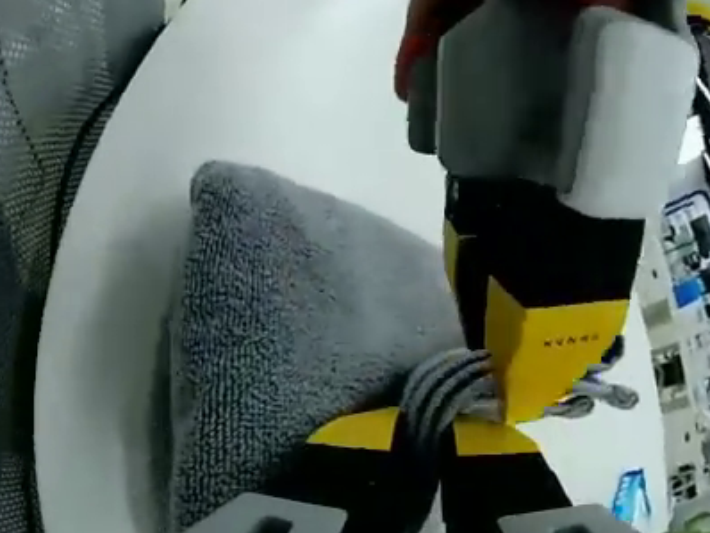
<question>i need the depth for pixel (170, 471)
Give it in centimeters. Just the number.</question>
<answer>11.9</answer>
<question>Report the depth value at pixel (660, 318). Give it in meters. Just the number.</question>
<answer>2.350</answer>
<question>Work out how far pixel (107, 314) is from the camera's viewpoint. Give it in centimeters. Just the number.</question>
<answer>12.5</answer>
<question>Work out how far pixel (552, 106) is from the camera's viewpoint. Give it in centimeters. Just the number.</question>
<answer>4.8</answer>
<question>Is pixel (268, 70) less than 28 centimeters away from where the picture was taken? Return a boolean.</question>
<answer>True</answer>
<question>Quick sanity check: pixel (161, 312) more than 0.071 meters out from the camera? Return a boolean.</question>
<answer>True</answer>
